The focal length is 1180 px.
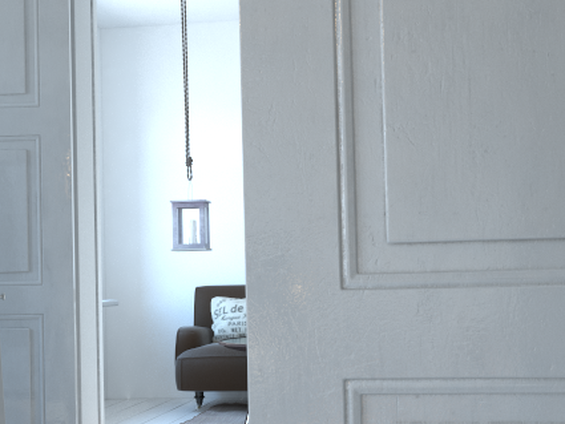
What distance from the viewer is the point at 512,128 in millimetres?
1462

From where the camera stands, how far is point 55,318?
468 cm

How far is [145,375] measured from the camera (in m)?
8.79

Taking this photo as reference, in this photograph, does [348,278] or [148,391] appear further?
[148,391]

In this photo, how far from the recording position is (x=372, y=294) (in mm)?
1479

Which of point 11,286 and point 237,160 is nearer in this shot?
point 11,286

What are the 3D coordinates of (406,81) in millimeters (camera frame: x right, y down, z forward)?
(155, -163, 1486)

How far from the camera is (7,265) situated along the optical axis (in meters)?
4.69

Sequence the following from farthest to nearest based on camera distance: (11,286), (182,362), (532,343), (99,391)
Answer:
(182,362) → (99,391) → (11,286) → (532,343)

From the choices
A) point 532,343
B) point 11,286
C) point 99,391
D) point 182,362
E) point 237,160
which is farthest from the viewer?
point 237,160

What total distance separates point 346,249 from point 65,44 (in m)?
3.46

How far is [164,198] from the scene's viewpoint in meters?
8.84

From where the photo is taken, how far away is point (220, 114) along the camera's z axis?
8.80 metres

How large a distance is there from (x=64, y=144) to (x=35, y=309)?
2.20 feet

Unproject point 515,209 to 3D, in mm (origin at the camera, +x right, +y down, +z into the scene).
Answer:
(285, -3, 1457)

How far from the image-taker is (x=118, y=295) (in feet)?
29.0

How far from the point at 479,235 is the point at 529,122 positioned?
15 cm

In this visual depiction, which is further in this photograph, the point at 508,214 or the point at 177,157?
the point at 177,157

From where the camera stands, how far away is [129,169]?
8.89 m

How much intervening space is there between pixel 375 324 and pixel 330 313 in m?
0.06

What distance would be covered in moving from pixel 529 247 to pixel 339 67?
33cm

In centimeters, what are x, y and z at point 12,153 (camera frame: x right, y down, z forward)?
(-109, -23, 471)

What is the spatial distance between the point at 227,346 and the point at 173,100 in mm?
2484
